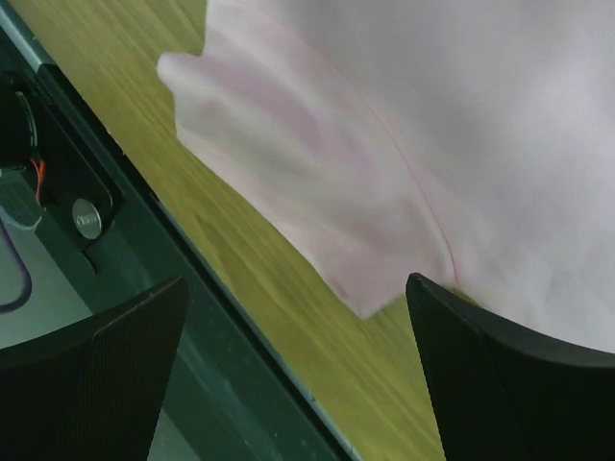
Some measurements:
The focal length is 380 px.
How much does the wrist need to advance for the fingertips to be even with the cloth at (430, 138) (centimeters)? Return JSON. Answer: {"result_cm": 5.3}
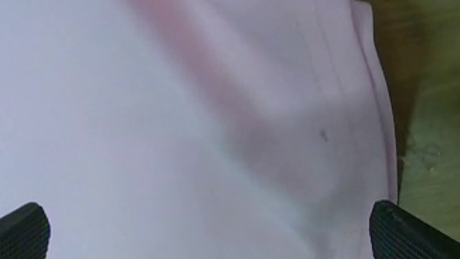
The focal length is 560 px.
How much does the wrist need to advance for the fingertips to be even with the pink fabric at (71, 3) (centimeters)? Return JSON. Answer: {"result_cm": 11.4}
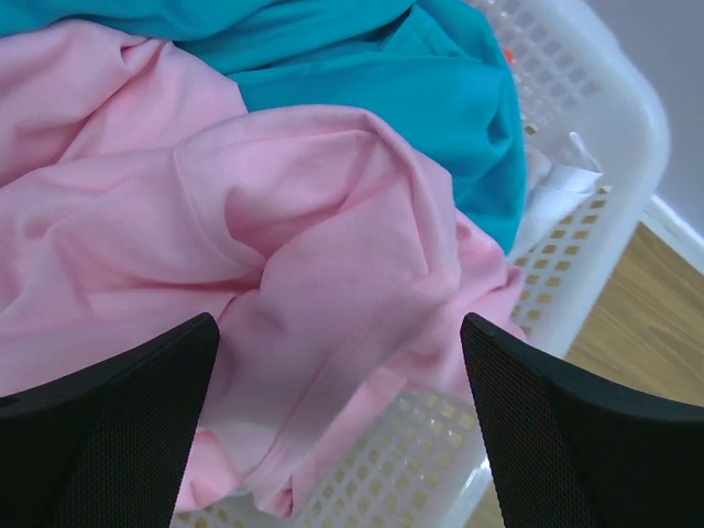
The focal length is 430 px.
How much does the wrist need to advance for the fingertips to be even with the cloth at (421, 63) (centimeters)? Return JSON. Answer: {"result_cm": 10.3}
